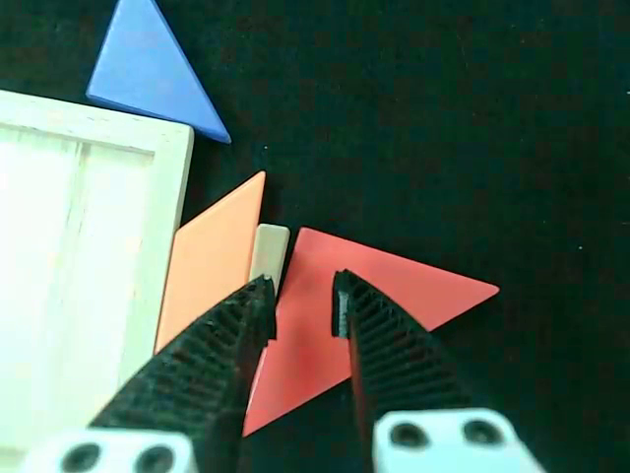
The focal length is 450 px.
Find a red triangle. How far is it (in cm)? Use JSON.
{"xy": [396, 280], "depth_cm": 14.7}
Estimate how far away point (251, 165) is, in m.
0.15
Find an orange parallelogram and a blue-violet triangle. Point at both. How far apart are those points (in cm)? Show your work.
Orange parallelogram: pixel (212, 271), depth ≈ 14.2 cm
Blue-violet triangle: pixel (149, 69), depth ≈ 14.4 cm
Gap across the image ≈ 6.8 cm
Depth gap = 14.4 - 14.2 = 0.2 cm
Straight-line distance = √(gap across the image² + depth gap²) = √(6.8² + 0.2²) = 6.8 cm
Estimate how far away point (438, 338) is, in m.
0.15
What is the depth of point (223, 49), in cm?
15.3
